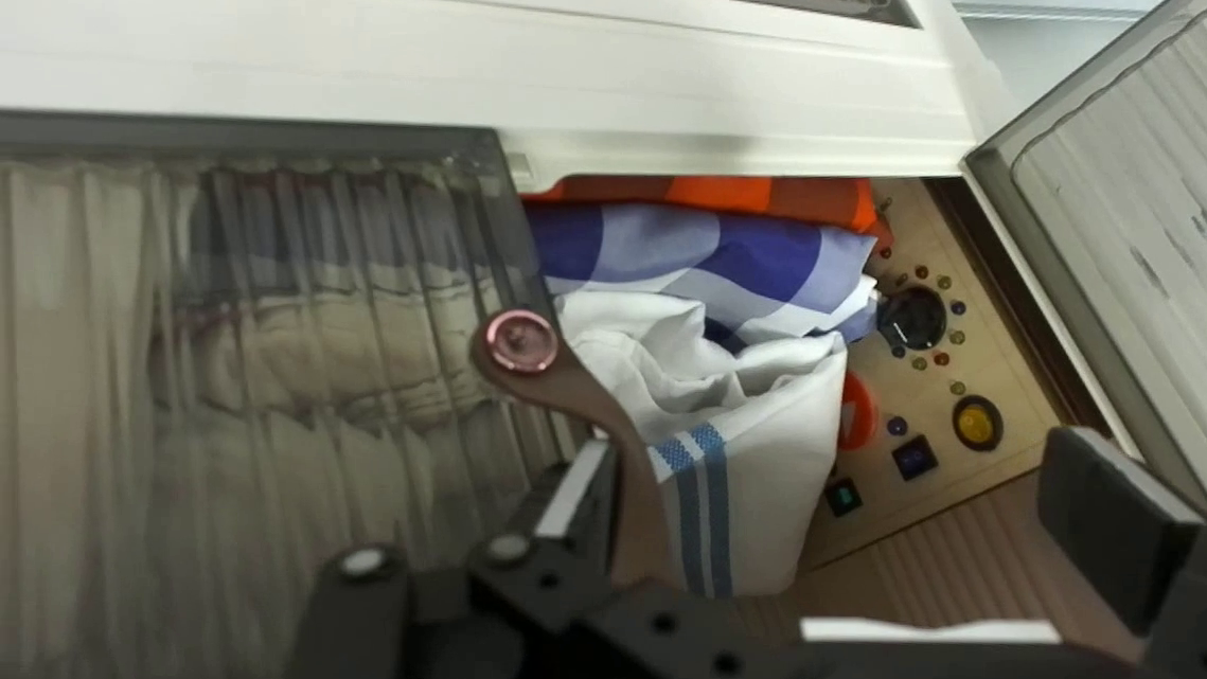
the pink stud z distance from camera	165 mm
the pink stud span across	15 mm
